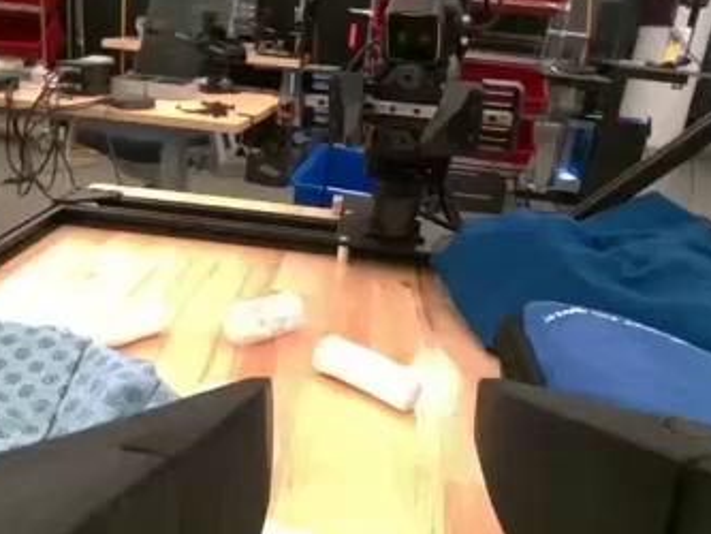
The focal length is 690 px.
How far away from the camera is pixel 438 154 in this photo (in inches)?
22.11

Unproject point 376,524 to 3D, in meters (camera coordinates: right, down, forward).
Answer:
(0.011, 0.135, 0.357)

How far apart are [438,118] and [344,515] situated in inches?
12.59

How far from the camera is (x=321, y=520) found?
354 mm

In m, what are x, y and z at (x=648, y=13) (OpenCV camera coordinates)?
(1.553, -1.346, 3.812)

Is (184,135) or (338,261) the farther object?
(184,135)

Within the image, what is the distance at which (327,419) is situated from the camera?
1.462 feet

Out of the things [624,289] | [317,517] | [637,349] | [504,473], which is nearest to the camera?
[504,473]

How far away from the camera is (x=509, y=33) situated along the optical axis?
386.7 cm

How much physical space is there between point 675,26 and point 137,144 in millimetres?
2879

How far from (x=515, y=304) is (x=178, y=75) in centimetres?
219.2

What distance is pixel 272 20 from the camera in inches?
160.95

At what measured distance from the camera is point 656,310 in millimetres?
536

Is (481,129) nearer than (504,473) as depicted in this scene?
No

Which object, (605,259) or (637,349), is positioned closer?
(637,349)

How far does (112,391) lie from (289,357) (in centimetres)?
17.7

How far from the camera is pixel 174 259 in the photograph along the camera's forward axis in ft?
2.26

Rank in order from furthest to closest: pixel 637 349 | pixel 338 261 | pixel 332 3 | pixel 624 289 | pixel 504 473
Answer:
pixel 332 3, pixel 338 261, pixel 624 289, pixel 637 349, pixel 504 473

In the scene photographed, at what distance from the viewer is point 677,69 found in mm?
3701

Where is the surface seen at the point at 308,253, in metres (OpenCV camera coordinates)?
(-0.052, -0.014, 0.752)

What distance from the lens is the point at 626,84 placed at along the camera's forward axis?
3.77 m

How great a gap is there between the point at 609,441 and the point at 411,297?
58.6 centimetres

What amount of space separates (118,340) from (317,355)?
0.15 m
